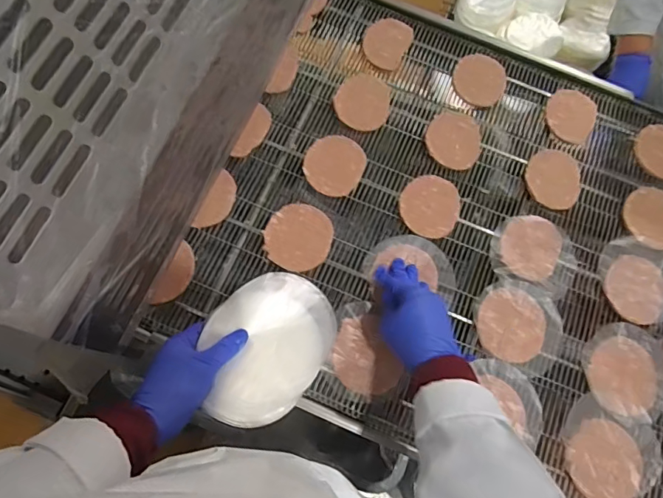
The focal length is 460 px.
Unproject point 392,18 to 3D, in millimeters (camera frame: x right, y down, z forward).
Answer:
(98, -368, 739)

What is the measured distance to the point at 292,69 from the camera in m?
0.697

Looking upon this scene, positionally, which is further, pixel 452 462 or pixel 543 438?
pixel 543 438

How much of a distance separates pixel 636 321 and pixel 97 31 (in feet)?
2.259

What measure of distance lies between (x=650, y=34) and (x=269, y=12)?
812mm

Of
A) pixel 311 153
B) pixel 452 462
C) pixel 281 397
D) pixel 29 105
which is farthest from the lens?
pixel 311 153

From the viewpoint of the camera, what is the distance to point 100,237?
0.404 meters

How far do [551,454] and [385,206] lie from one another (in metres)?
0.372

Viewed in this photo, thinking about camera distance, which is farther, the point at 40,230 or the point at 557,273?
the point at 557,273

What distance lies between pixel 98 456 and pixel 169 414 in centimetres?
7.5

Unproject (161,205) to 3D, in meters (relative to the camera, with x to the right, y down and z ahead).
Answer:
(-0.177, -0.046, 0.481)

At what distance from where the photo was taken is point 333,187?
2.136 feet

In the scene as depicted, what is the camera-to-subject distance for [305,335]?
1.659ft

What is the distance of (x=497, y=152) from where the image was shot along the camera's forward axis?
2.228 feet

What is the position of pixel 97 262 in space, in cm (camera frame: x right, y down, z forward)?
(-20.7, 1.2, 40.9)

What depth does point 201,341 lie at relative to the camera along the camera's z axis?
48.8cm

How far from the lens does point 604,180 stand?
0.679m

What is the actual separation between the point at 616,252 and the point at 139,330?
63.9 centimetres

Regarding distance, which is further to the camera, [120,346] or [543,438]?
[543,438]

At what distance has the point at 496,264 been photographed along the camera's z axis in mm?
626

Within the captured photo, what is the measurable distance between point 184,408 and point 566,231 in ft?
1.786

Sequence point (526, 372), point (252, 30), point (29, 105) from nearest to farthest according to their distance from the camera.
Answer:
point (29, 105)
point (252, 30)
point (526, 372)

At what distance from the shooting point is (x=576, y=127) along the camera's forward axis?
696mm
